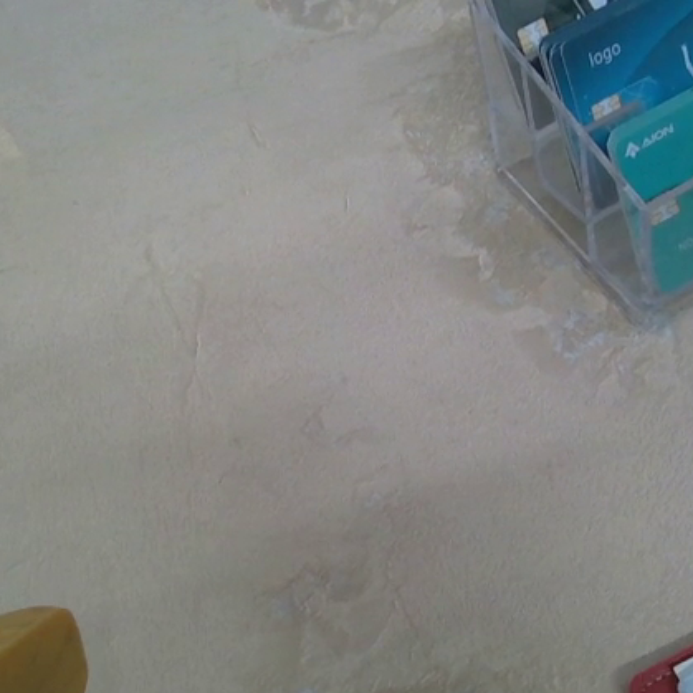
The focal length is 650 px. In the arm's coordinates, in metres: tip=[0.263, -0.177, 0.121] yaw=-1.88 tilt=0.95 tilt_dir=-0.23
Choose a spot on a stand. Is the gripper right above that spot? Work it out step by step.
Stand: pixel (563, 184)
Going straight down, the gripper lands at: (437, 681)
Gap right in the image ≈ 0.052 m
Gap up in the image ≈ 0.160 m
Image right, in the arm's axes = (cos(yaw), sin(yaw)) = (cos(-1.88), sin(-1.88)) = (-0.304, -0.953)
Image up, in the arm's axes = (-sin(yaw), cos(yaw)) = (0.953, -0.304)
Move = gap right * image right + gap up * image up = 0.052 * (-0.304, -0.953) + 0.160 * (0.953, -0.304) = (0.137, -0.098) m
Goal = tip + move = (0.263, -0.177) + (0.137, -0.098) = (0.400, -0.275) m
Length of the move = sqrt(0.137^2 + (-0.098)^2) = 0.168 m
Lined up (within 0.02 m)? 0.168 >= 0.02, so no
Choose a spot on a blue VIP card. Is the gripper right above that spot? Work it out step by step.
Blue VIP card: pixel (678, 57)
Going straight down, the gripper lands at: (437, 681)
Gap right in the image ≈ 0.091 m
Gap up in the image ≈ 0.189 m
Image right, in the arm's axes = (cos(yaw), sin(yaw)) = (cos(-1.88), sin(-1.88)) = (-0.304, -0.953)
Image up, in the arm's axes = (-sin(yaw), cos(yaw)) = (0.953, -0.304)
Move = gap right * image right + gap up * image up = 0.091 * (-0.304, -0.953) + 0.189 * (0.953, -0.304) = (0.152, -0.144) m
Goal = tip + move = (0.263, -0.177) + (0.152, -0.144) = (0.415, -0.321) m
Length of the move = sqrt(0.152^2 + (-0.144)^2) = 0.209 m
Lined up (within 0.02 m)? 0.209 >= 0.02, so no
